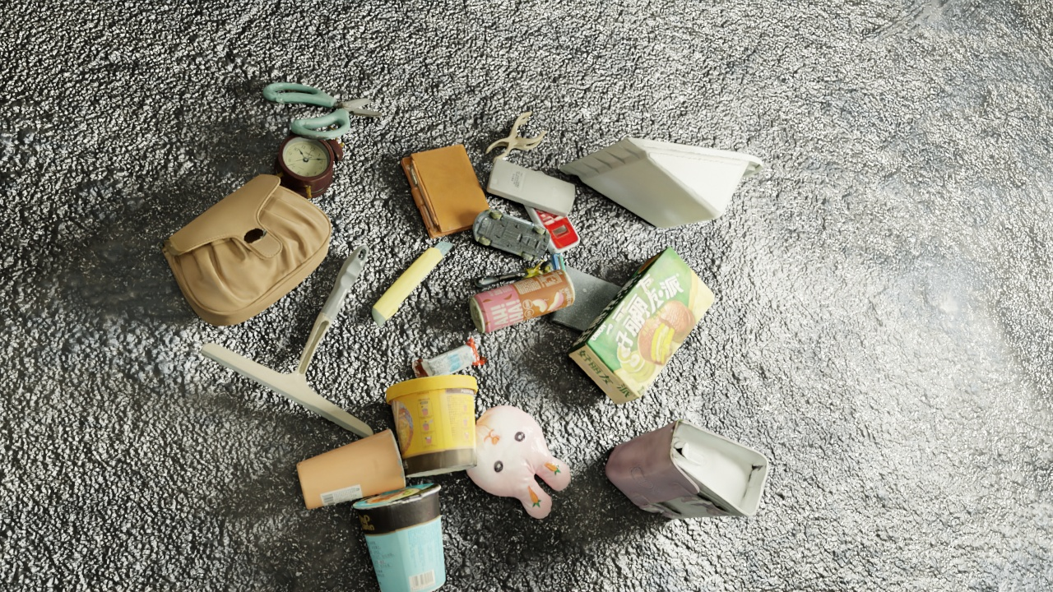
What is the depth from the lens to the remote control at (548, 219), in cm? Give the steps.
Edges: (528, 204), (565, 251)
Physical span parallel to the image plane: about 9.4 cm
Apparent span = sqrt((565 - 528)^2 + (251 - 204)^2) = 60 px
Focal length: about 750 px
Distance from the camera = focal length * physical span / apparent span = 750 * 9.4 / 60 = 117.5 cm
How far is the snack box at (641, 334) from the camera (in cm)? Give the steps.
Edges: (693, 270), (595, 383)
Physical span parallel to the image plane: about 22.6 cm
Apparent span = sqrt((693 - 595)^2 + (383 - 270)^2) = 150 px
Distance from the camera = focal length * physical span / apparent span = 750 * 22.6 / 150 = 113.0 cm
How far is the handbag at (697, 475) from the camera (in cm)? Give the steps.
Edges: (613, 449), (760, 498)
Physical span parallel to the image plane: about 21.1 cm
Apparent span = sqrt((760 - 613)^2 + (498 - 449)^2) = 155 px
Distance from the camera = focal length * physical span / apparent span = 750 * 21.1 / 155 = 102.1 cm
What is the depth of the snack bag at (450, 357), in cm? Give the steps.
Edges: (416, 377), (478, 350)
Physical span parallel to the image plane: about 9.4 cm
Apparent span = sqrt((478 - 416)^2 + (377 - 350)^2) = 68 px
Distance from the camera = focal length * physical span / apparent span = 750 * 9.4 / 68 = 103.7 cm
